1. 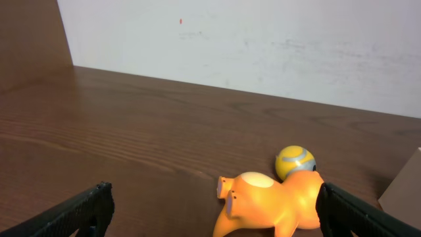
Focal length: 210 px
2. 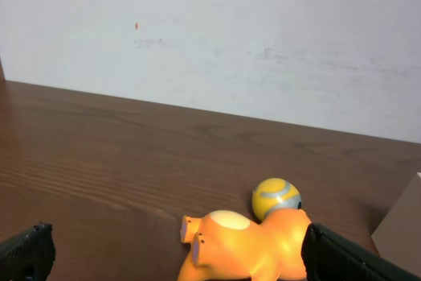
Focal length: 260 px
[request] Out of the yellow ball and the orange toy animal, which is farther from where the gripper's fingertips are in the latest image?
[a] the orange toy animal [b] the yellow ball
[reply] [b] the yellow ball
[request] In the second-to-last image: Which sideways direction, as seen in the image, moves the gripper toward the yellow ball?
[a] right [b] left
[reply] [a] right
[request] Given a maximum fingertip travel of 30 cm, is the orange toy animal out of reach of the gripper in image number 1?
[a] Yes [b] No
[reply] [b] No
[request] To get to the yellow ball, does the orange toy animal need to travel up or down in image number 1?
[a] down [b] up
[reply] [b] up
